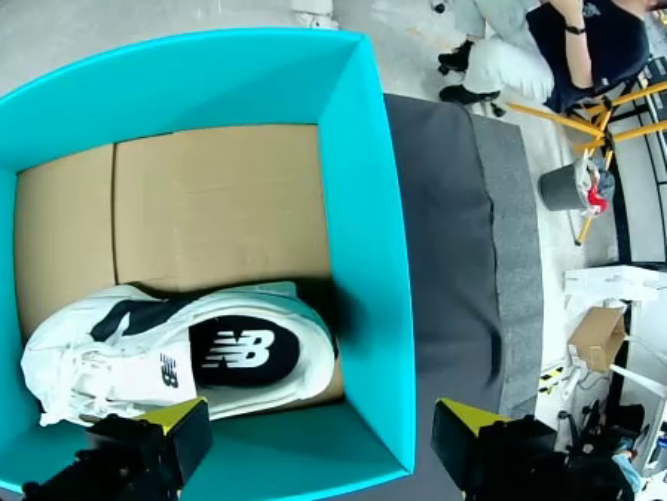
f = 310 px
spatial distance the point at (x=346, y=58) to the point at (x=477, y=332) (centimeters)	32.5
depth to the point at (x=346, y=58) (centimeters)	19.7
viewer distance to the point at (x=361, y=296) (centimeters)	23.0
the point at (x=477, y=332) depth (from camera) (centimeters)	34.5
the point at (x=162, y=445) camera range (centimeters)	6.2
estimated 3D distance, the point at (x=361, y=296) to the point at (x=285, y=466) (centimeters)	13.7
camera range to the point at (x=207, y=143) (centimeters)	27.2
